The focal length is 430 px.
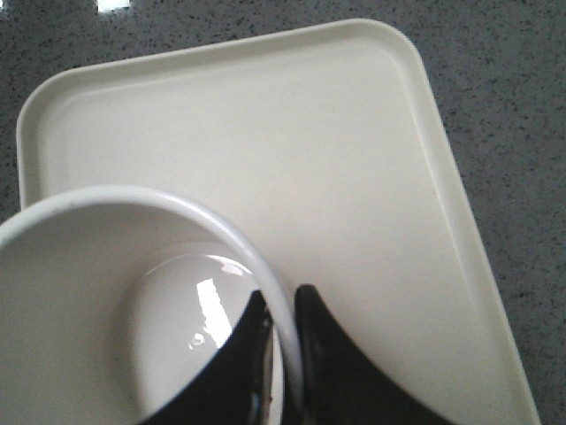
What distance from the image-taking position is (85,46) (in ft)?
0.846

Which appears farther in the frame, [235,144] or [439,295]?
[235,144]

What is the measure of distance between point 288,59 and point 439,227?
0.126m

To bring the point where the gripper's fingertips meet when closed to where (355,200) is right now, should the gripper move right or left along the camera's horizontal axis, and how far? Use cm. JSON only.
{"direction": "right", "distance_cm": 3.7}

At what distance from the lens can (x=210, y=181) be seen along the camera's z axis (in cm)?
23.5

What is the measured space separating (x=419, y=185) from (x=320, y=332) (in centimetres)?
16.4

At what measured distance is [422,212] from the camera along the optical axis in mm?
231

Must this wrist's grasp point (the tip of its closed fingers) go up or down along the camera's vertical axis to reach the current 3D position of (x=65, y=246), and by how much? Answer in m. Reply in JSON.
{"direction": "up", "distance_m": 0.019}

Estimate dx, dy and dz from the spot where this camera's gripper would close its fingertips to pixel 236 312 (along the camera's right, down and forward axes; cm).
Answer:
(-2.2, 1.6, 7.1)

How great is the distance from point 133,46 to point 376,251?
182mm

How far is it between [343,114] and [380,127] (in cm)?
2.2

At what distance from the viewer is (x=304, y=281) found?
223 millimetres

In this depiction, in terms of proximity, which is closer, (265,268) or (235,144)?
(265,268)

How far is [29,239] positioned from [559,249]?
9.48 inches

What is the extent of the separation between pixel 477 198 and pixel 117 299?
186mm

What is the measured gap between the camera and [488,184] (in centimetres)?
23.8

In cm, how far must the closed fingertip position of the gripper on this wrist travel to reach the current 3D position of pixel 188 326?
7.9

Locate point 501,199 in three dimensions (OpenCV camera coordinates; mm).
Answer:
(119, -1, 236)

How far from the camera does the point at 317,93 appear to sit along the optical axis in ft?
0.815

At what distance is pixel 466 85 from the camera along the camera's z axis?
25.2cm

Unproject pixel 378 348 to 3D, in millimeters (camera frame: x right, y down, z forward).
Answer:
(48, 71, 215)

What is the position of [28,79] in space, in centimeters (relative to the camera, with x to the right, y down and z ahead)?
(-14.5, -7.1, 25.2)

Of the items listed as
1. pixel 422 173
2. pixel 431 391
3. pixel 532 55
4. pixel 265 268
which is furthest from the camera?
pixel 532 55

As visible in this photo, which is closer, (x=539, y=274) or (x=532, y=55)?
(x=539, y=274)

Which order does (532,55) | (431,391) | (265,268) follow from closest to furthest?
(265,268)
(431,391)
(532,55)

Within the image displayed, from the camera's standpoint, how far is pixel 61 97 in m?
0.245

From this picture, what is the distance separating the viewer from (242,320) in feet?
0.313
